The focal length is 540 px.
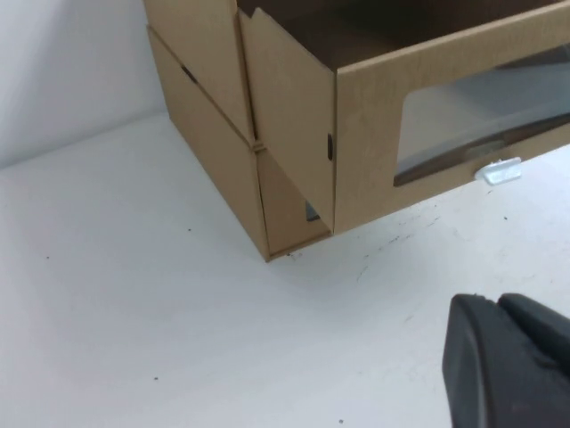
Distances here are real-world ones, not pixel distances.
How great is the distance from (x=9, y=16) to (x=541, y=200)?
0.499 metres

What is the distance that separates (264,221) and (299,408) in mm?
135

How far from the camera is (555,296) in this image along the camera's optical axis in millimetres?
393

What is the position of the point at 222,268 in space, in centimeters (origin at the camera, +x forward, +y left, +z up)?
(43.2, 5.2, -4.0)

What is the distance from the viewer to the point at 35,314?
410 mm

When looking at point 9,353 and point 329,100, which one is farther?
point 9,353

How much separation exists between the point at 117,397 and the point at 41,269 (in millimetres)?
156

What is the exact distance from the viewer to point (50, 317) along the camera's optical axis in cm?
40.6

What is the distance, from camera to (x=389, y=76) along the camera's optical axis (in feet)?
0.756

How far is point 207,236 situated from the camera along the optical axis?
463 millimetres

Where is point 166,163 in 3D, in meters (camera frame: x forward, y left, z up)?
(0.555, 0.123, 0.057)

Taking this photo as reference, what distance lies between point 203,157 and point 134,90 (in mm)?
148

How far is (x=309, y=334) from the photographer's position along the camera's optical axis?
0.380 meters

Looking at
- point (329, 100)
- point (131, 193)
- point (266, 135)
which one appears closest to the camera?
point (329, 100)

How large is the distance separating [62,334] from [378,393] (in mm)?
224

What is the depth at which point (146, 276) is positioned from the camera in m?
0.433

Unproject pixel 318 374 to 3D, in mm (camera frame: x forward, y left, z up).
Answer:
(357, -20, -102)

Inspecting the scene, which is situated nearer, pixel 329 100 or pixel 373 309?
pixel 329 100

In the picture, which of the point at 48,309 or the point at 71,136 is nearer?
the point at 48,309

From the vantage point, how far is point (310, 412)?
13.31 inches

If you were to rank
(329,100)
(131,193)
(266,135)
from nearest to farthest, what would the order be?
(329,100) → (266,135) → (131,193)

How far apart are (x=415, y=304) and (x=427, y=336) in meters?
0.028

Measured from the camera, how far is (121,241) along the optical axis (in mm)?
469
